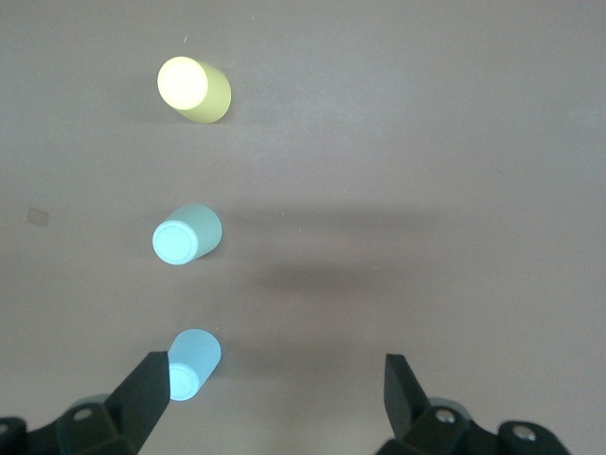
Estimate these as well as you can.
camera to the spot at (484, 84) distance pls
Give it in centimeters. Roughly 48.1cm.
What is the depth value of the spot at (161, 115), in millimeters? Roughly 494mm.
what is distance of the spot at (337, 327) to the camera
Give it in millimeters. Roughly 556mm.
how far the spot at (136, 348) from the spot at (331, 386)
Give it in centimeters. Roughly 31.1cm.
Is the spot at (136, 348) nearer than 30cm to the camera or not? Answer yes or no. No.
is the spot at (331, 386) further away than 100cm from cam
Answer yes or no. No.
